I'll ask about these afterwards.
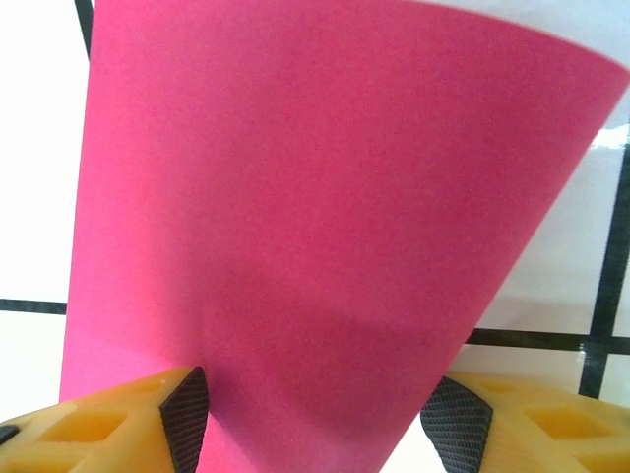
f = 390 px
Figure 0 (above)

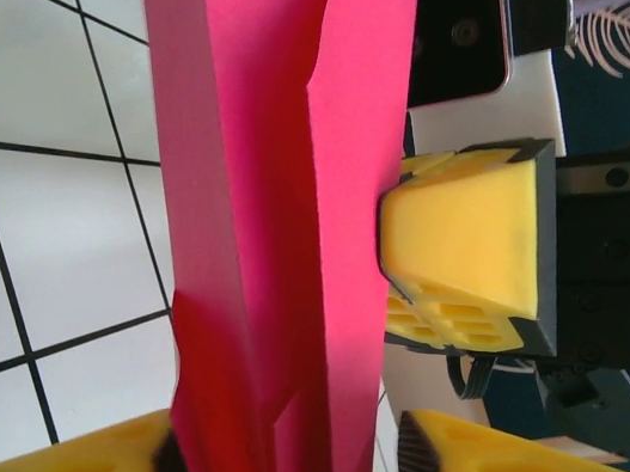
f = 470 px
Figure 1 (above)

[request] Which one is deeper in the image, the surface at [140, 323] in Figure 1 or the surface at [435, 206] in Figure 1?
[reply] surface at [140, 323] in Figure 1
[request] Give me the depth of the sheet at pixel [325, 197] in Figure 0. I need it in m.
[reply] 0.066
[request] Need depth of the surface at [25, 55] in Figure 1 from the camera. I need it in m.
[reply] 0.248
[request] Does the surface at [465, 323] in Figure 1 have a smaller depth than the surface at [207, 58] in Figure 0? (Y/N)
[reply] N
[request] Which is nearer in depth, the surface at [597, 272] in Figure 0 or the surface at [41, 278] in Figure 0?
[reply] surface at [597, 272] in Figure 0
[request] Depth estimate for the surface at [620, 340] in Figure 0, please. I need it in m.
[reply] 0.069
